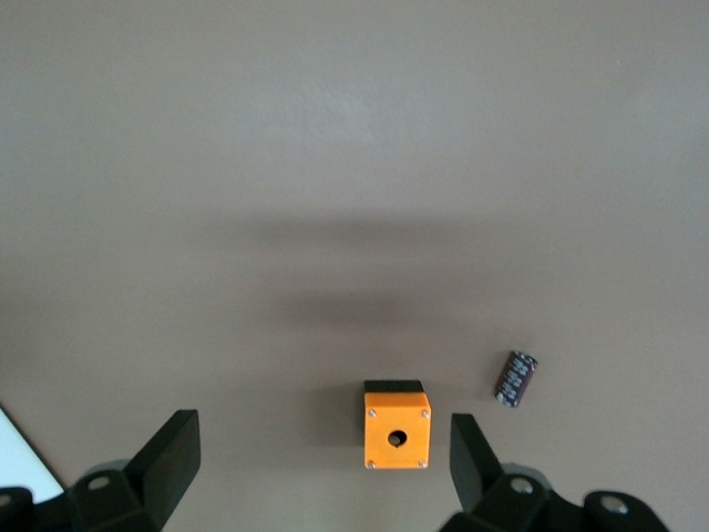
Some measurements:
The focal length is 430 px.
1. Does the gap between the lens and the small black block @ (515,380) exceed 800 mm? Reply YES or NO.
NO
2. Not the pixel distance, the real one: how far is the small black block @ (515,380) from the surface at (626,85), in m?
0.345 m
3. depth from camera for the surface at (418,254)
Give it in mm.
488 mm
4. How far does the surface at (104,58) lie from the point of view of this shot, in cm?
43.1 cm
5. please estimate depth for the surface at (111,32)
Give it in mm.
426 mm
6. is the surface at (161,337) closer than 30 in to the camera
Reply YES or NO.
YES
